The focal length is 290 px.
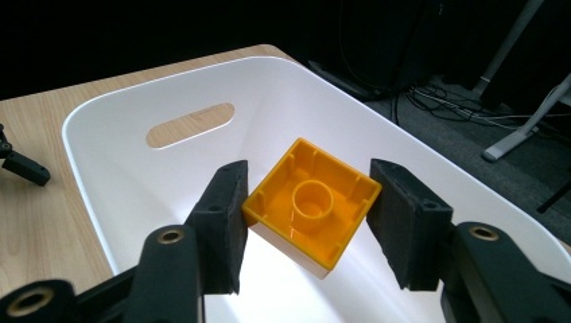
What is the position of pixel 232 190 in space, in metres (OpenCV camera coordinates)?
(-0.014, 0.008, 0.078)

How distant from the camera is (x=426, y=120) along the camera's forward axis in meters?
1.720

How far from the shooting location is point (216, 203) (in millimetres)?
72

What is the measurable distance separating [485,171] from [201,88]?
1615mm

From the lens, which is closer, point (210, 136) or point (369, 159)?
point (369, 159)

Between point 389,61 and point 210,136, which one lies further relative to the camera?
point 389,61

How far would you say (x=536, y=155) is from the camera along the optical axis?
1583 mm

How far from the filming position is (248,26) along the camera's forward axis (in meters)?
1.357

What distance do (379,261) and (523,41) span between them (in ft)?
6.439

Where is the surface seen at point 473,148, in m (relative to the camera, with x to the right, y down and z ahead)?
(1.018, -0.069, 1.572)

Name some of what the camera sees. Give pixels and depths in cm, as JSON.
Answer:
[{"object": "orange block", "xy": [310, 205], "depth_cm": 9.6}]

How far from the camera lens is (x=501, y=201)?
0.542ft

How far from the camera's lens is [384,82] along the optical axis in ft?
5.371

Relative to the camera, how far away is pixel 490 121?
1.769 meters

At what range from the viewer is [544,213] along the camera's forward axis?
128.9 cm

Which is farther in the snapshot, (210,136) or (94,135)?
(210,136)

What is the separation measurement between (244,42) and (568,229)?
1.652m

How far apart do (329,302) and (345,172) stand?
204 mm
